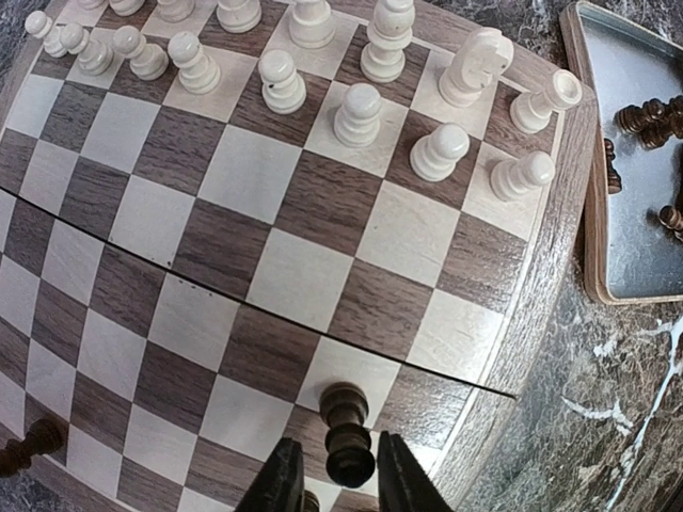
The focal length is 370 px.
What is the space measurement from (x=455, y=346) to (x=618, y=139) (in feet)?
0.497

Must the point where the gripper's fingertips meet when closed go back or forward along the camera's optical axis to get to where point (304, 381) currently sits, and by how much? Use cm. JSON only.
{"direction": "forward", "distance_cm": 3.5}

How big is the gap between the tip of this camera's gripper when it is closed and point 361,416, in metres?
0.022

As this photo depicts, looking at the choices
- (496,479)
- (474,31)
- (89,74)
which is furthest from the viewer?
(496,479)

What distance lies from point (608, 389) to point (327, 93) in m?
0.207

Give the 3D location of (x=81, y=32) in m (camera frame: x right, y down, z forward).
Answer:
(-0.100, -0.090, 0.103)

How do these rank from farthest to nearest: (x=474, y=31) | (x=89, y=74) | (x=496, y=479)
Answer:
1. (x=496, y=479)
2. (x=89, y=74)
3. (x=474, y=31)

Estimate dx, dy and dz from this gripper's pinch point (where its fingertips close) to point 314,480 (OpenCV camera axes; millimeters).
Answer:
(-10, 35, 35)

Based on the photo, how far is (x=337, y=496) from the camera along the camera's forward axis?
12.8 cm

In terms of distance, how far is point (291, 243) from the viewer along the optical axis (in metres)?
0.127

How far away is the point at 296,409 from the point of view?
12.7cm

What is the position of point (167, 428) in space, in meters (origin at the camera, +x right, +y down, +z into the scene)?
(-0.067, 0.069, 0.127)

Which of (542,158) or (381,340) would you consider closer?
(542,158)

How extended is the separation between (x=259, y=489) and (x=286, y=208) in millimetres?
90

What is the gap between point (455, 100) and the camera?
0.123m

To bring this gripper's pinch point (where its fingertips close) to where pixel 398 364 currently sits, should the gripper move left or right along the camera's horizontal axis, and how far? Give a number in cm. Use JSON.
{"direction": "right", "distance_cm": 2.1}

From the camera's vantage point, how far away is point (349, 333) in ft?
0.416

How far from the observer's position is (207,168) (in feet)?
0.414

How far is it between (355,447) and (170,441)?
0.292 feet

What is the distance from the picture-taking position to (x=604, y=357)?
0.154m

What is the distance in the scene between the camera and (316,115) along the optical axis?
0.127 meters

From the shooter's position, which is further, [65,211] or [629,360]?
[629,360]

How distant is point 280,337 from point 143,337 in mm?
54

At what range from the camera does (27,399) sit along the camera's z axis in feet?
0.415

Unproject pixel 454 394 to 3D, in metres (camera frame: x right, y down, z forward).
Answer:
(0.046, 0.052, 0.127)

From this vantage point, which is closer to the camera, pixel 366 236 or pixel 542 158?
pixel 542 158

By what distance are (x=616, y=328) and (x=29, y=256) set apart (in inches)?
11.54
